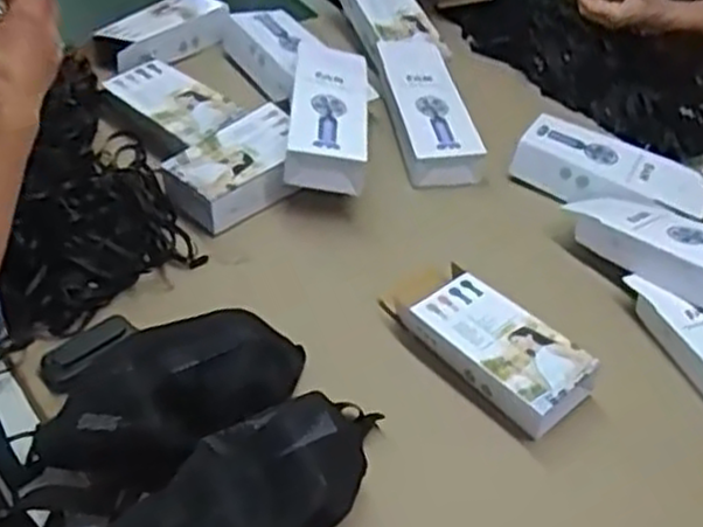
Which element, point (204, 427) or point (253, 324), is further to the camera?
point (253, 324)

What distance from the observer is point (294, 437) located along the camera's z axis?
2.527ft

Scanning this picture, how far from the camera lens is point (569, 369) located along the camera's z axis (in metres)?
0.836

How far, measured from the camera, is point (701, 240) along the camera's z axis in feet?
3.065

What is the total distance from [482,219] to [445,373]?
27.0 cm

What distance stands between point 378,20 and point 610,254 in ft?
1.643

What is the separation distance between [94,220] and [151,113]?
0.673ft

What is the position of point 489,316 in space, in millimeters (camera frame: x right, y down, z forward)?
(147, 58, 894)

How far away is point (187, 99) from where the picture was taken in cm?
109.5

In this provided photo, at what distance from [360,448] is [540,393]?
18.7 cm

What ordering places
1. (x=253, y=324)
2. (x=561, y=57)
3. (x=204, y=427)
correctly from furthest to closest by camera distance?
(x=561, y=57)
(x=253, y=324)
(x=204, y=427)

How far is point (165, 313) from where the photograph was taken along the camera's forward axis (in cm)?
93.9

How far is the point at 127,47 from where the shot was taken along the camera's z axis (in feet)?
3.793

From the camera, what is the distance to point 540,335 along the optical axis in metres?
0.868

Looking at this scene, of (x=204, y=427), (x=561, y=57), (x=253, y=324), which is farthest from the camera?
(x=561, y=57)

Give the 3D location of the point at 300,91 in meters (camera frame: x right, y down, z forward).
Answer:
(-0.061, -0.202, 1.055)

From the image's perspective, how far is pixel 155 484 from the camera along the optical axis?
2.503 feet

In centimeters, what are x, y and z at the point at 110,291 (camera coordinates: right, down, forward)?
(-26.4, 3.3, 92.4)

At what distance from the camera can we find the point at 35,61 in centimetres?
66.2

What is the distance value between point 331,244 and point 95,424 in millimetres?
391

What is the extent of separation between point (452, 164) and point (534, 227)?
13.2 cm
